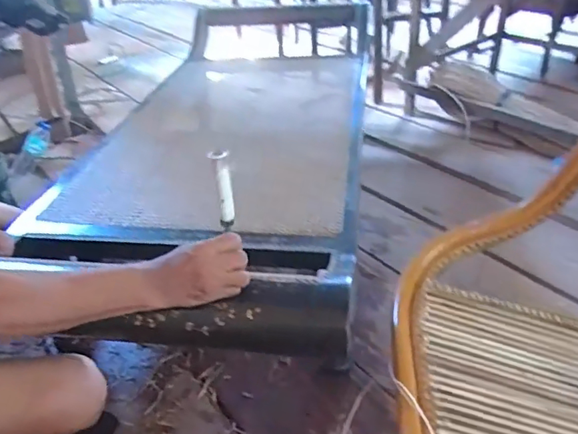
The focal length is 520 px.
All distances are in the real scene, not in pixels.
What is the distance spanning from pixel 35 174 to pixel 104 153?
1.028 metres

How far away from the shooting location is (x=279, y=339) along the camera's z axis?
2.421ft

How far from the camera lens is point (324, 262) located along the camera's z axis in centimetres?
99.7

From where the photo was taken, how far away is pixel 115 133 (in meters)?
1.552

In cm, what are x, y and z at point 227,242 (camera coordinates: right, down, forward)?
(-8.2, 3.3, 68.7)

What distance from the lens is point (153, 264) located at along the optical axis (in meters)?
0.678

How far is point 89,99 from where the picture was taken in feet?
8.753

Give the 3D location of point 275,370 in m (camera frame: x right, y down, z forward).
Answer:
(-0.032, 0.364, 1.217)

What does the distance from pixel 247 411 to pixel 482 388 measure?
23.53 inches

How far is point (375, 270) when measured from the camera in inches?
58.23

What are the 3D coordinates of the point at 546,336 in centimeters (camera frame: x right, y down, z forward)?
(40.2, 18.7, 80.2)

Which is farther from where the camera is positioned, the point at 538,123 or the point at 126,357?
the point at 538,123

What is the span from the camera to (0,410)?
678 millimetres

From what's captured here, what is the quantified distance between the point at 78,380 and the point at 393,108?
2.252 meters

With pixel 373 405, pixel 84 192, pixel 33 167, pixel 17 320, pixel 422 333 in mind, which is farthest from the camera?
pixel 33 167

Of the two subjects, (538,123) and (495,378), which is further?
(538,123)

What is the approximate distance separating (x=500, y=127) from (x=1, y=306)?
1971 mm

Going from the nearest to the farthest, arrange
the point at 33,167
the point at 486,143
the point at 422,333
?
the point at 422,333 < the point at 486,143 < the point at 33,167

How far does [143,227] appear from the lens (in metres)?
1.130

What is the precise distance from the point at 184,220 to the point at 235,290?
0.533 metres

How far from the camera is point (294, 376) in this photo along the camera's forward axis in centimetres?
118.9

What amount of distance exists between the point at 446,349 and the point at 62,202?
36.50 inches

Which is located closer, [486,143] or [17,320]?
[17,320]
